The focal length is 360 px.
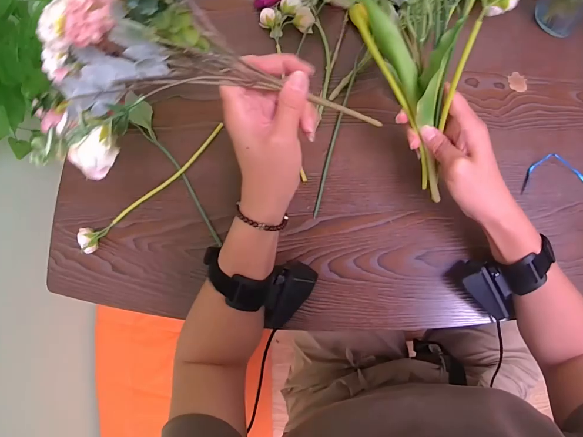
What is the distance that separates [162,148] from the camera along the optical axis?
1.591ft

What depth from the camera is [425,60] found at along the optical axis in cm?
27.3

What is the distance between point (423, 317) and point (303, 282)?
0.458 feet

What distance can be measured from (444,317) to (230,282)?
0.748 feet

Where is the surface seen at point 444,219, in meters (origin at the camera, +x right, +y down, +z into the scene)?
(0.168, 0.004, 0.376)

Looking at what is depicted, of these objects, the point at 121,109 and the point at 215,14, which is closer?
the point at 121,109

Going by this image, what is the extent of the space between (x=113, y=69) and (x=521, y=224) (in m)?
0.355

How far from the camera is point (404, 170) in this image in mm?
403

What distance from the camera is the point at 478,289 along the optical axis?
1.039 ft

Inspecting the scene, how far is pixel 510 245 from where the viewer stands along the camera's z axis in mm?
282

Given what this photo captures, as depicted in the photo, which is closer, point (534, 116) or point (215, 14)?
point (534, 116)

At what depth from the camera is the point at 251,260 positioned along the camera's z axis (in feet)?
1.031

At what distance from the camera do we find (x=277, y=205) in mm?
298

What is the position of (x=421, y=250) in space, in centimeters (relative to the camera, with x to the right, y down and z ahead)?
(14.0, 3.7, 37.8)

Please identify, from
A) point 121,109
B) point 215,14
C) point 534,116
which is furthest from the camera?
point 215,14

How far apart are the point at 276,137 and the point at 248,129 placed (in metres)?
0.022

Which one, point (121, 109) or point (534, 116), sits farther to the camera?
point (534, 116)

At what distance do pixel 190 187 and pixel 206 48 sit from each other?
0.817 feet

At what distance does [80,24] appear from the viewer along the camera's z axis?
0.179 meters

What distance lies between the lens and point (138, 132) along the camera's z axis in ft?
1.644

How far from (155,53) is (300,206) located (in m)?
0.239

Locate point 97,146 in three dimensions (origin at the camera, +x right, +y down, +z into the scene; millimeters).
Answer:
(-147, -49, 242)

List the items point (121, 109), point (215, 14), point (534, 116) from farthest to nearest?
point (215, 14) > point (534, 116) > point (121, 109)
